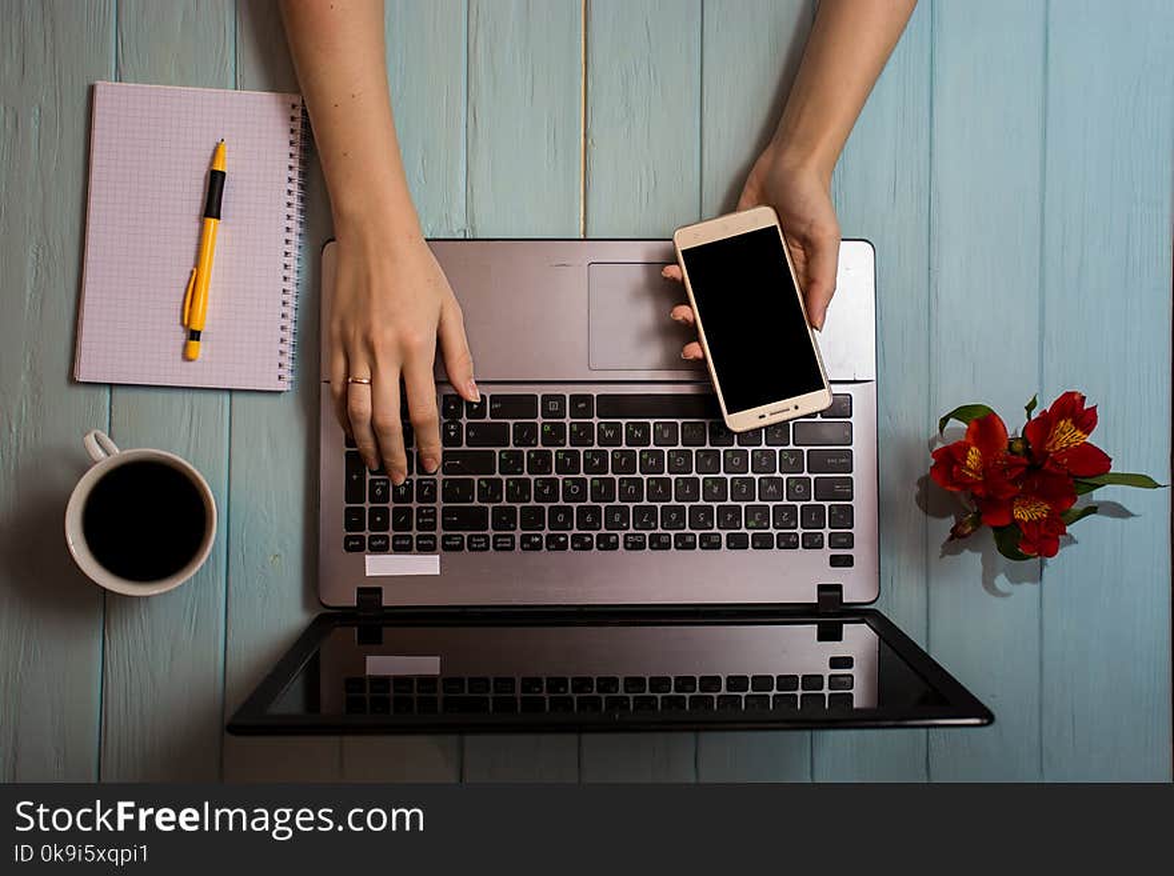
The notebook @ (168, 235): how wide?
5.8 inches
The white smartphone @ (753, 319) width?
2.8 inches
Edge to edge, how wide is the silver laptop @ (603, 528)?
14.8 inches
What's the 3D distance the silver laptop @ (603, 528) to the yellow pen @ (204, 260)?
12.9 inches
How much is the width of the white mug @ (83, 491)?
3.8 inches
Quick one: the notebook @ (168, 235) or the laptop keyboard @ (610, 482), which is bigger?
the laptop keyboard
What's your best estimate of how long the white smartphone @ (753, 319) is?
5.6 inches
